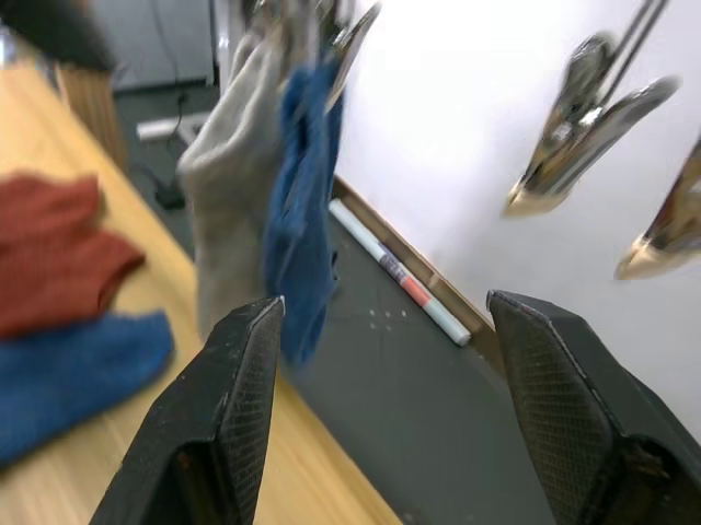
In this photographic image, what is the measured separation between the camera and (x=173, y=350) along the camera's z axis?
0.30 m

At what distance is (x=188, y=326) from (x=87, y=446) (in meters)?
0.10

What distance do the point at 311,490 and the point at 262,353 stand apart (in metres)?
0.21

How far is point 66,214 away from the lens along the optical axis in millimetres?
351

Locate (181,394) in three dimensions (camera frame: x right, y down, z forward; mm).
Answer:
(-26, 21, 66)

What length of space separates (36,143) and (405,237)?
0.97 metres

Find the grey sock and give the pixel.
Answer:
[231,186]

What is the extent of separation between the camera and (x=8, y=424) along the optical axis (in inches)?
9.26

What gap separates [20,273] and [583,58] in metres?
0.37

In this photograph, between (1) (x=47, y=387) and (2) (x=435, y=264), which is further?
(2) (x=435, y=264)

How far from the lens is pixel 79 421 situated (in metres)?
0.26

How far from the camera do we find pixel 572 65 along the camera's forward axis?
0.16 m

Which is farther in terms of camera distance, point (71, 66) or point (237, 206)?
point (237, 206)

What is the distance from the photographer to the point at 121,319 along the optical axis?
0.30 meters

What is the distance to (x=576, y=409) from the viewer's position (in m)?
0.07

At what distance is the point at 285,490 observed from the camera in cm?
25.6

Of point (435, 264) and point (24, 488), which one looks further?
point (435, 264)

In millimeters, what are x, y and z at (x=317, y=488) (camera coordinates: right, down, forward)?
(-20, 138, 260)
